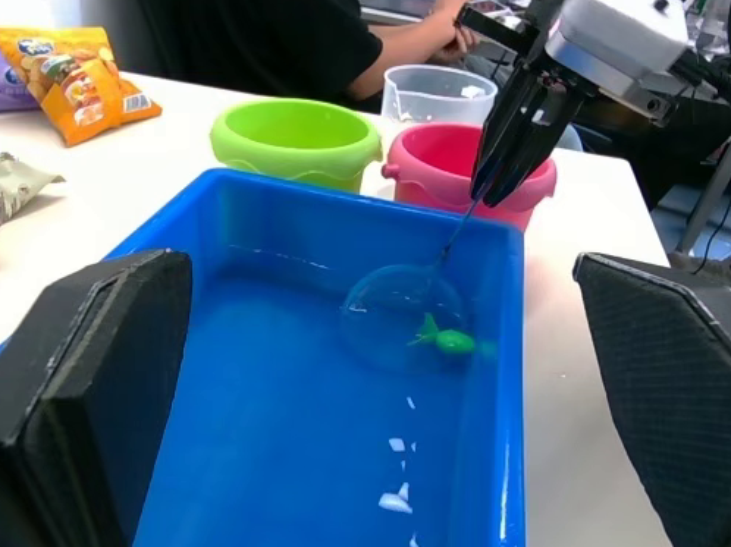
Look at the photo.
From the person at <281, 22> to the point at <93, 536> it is 97.5 cm.
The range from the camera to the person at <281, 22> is 93.3 cm.
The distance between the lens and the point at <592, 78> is 25.2 cm.
